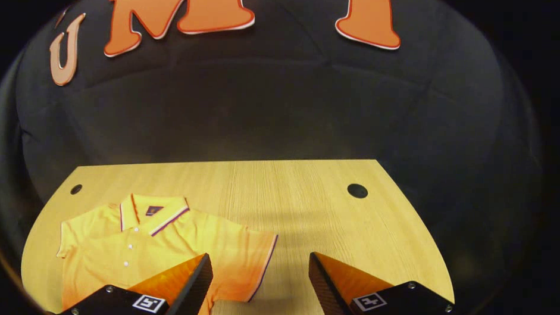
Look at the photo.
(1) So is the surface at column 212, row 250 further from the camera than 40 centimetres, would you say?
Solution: no
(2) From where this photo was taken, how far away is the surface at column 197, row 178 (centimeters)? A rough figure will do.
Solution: 43 centimetres
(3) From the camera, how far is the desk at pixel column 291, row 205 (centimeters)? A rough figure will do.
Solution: 38 centimetres
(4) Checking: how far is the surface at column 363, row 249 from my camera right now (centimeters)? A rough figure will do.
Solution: 29 centimetres
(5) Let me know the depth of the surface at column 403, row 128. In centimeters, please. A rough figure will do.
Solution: 45 centimetres
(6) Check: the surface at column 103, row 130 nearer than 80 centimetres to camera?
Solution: yes
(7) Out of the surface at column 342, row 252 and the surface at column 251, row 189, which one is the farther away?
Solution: the surface at column 251, row 189
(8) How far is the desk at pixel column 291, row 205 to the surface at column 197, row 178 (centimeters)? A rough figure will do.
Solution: 24 centimetres
